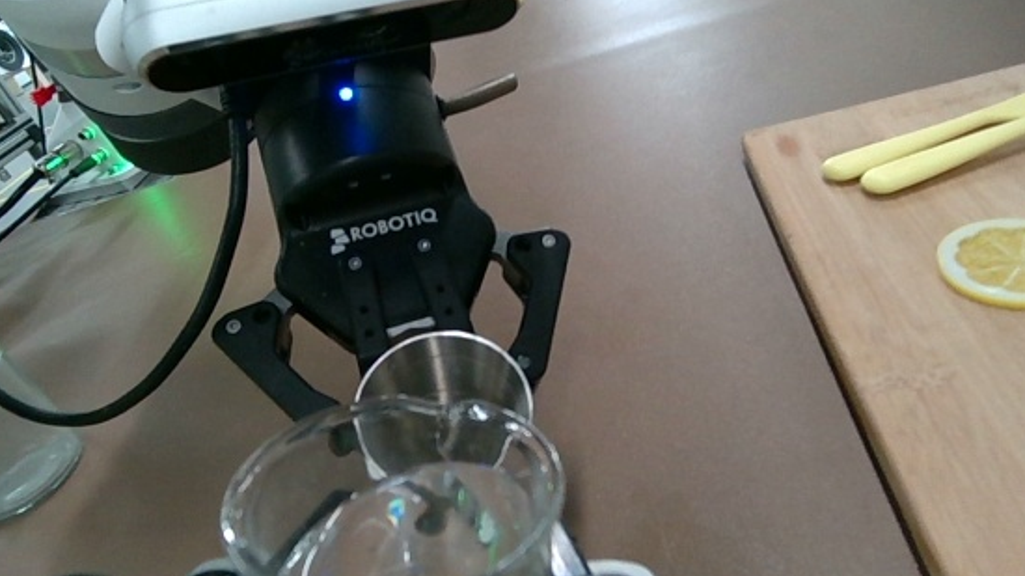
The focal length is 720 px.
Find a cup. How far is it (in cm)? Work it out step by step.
Pixel: (396, 569)
Edge pixels: (230, 552), (548, 552)
Size in the image = 548 - 230 = 318 px
Physical size ~ 5.0 cm
Depth = focal length * physical size / size in the image = 720 * 5.0 / 318 = 11.3 cm
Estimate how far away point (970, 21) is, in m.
0.532
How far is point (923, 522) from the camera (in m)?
0.230
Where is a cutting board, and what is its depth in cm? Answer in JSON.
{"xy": [962, 390], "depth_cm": 26.4}
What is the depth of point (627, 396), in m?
0.342
